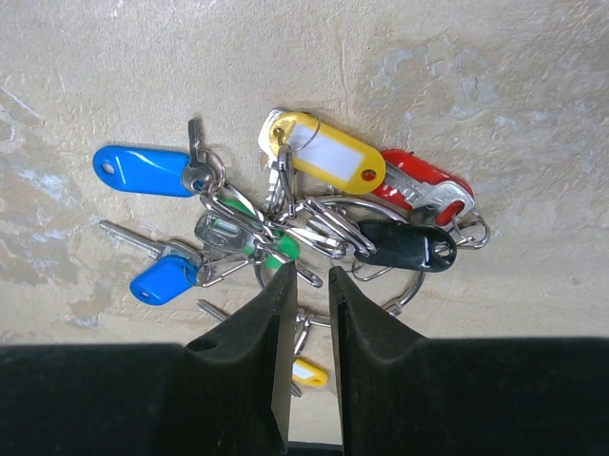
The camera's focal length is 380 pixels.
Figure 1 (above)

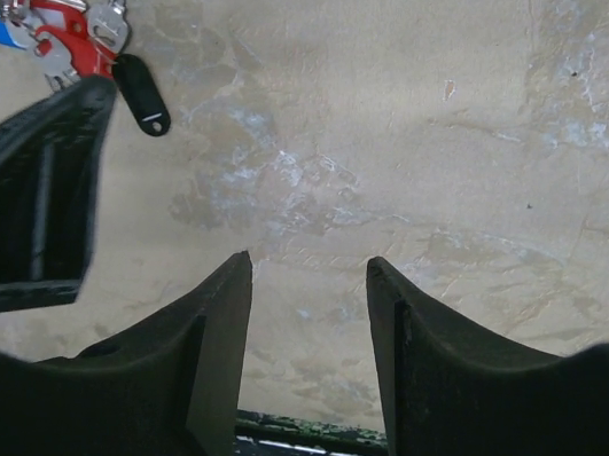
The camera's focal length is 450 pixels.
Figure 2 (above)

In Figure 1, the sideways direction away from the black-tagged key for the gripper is left.
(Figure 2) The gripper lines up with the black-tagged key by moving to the left.
